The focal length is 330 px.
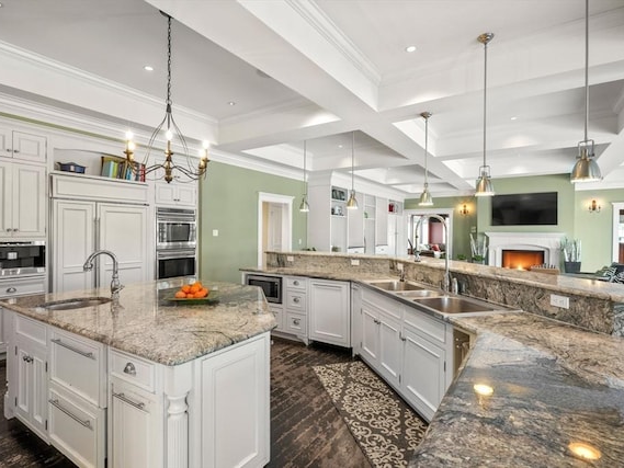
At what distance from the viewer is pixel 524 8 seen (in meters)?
2.30

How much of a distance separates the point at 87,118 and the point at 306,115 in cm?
256

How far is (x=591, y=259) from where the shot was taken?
767 cm

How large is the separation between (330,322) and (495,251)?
6308 mm

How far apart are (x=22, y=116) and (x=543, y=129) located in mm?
6366

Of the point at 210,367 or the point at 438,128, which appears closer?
the point at 210,367

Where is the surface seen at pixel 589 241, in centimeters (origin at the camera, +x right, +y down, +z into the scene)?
(655, 18, 769)

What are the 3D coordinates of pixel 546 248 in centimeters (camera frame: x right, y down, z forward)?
(555, 34, 773)

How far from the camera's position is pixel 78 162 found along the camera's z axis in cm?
416

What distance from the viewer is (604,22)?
2368 millimetres

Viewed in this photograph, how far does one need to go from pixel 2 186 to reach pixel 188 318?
299 cm

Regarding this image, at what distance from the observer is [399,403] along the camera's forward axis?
261 cm

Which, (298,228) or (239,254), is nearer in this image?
(239,254)

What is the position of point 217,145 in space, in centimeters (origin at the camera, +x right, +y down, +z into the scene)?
(-141, -133, 498)

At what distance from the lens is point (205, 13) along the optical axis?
1.97 m

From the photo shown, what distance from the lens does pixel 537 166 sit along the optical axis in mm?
6726

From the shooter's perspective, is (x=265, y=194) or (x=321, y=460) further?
(x=265, y=194)

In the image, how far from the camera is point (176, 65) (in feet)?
10.7

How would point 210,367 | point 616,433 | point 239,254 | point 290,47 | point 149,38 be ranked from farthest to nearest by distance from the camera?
point 239,254 > point 149,38 > point 290,47 > point 210,367 > point 616,433

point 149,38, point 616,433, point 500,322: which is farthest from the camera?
point 149,38

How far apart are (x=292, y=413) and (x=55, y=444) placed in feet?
4.75

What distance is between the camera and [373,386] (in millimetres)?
2936

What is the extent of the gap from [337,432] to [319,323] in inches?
65.6
